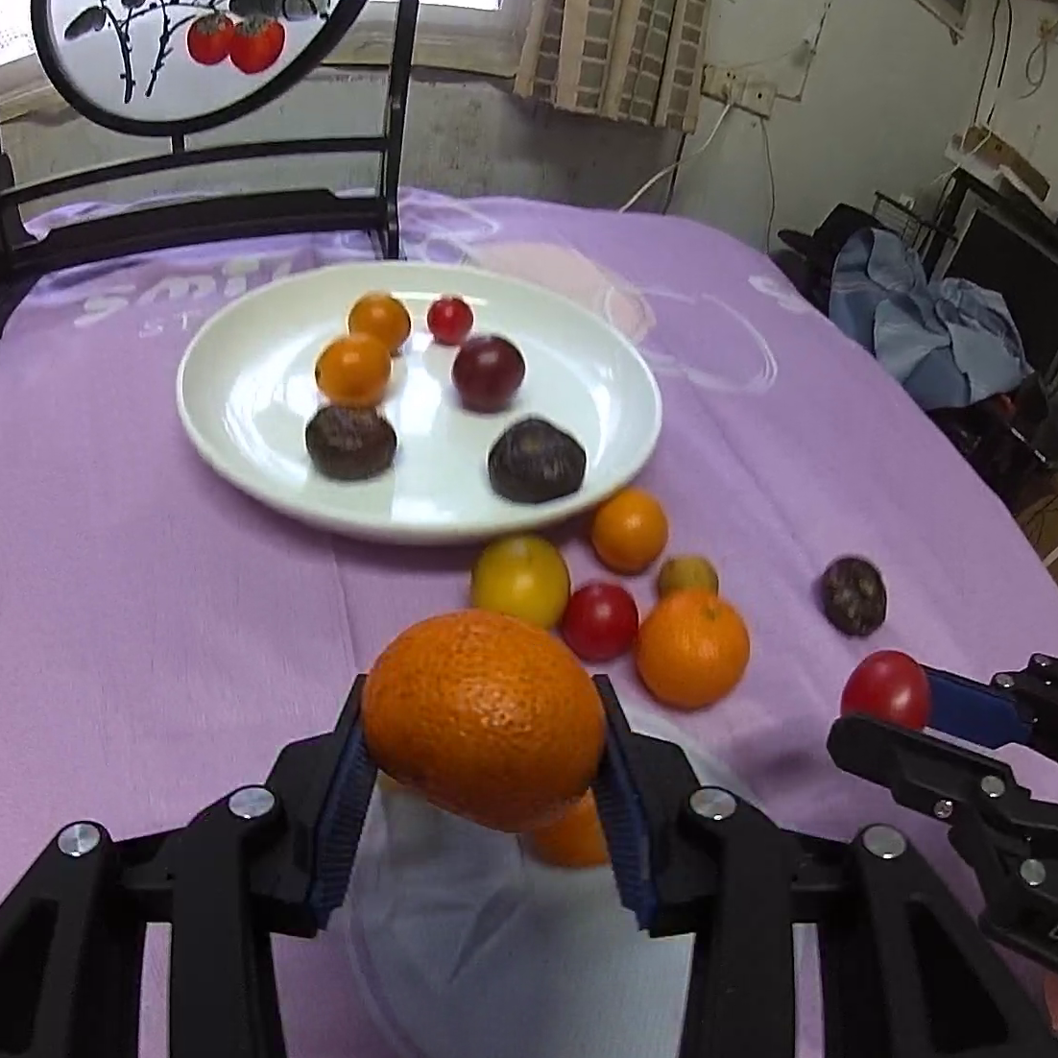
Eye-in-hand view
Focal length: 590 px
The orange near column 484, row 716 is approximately 42 mm in width.
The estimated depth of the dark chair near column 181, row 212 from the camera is 380 mm.
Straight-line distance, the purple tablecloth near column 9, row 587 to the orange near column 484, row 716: 244 mm.
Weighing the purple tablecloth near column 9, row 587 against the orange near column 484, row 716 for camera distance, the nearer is the orange.
